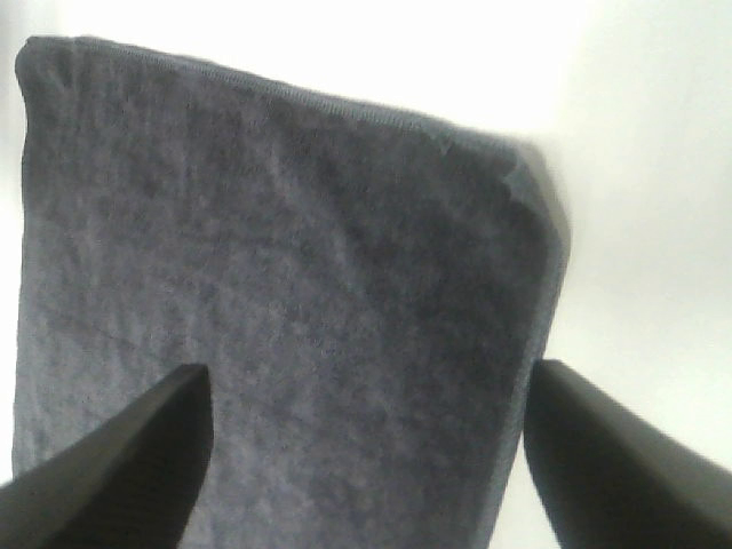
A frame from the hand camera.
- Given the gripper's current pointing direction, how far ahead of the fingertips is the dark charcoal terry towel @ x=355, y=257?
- 12.2 cm.
